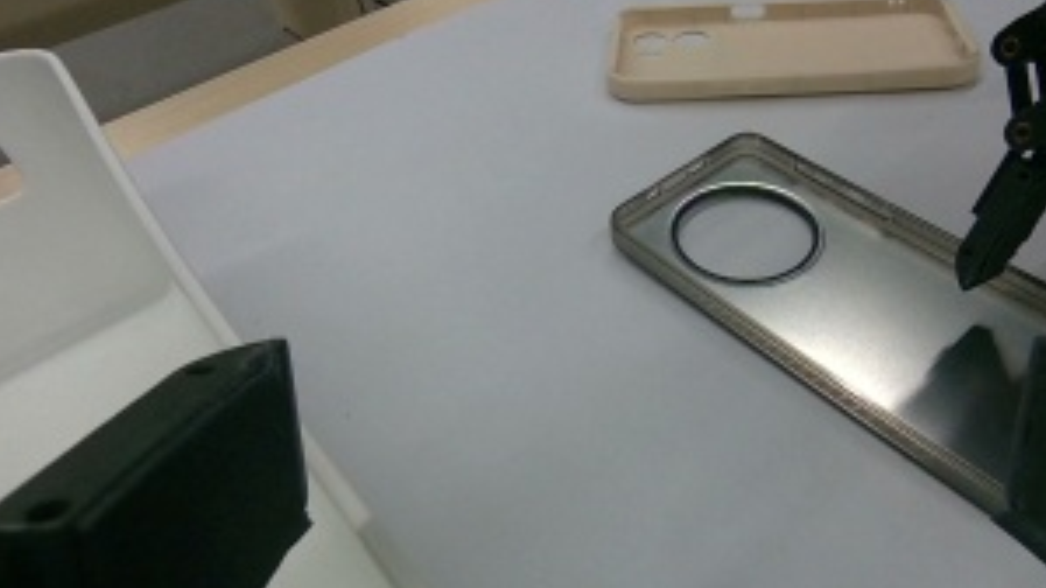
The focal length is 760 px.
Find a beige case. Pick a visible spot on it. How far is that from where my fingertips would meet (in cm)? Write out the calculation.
Where the fingertips would meet: pixel (658, 362), depth ≈ 11.4 cm
Beige case: pixel (876, 43), depth ≈ 37.5 cm
Ahead = object depth - fingertip depth = 37.5 - 11.4 = 26.1 cm
Right of the fingertips ≈ 13.0 cm
Down from the fingertips ≈ -14.0 cm
Straight-line distance = √(ahead² + right² + down²) = √(26.1² + 13.0² + (-14.0)²) = 32.3 cm
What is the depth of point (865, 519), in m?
0.201
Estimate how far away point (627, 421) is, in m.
0.231
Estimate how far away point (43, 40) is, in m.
1.380
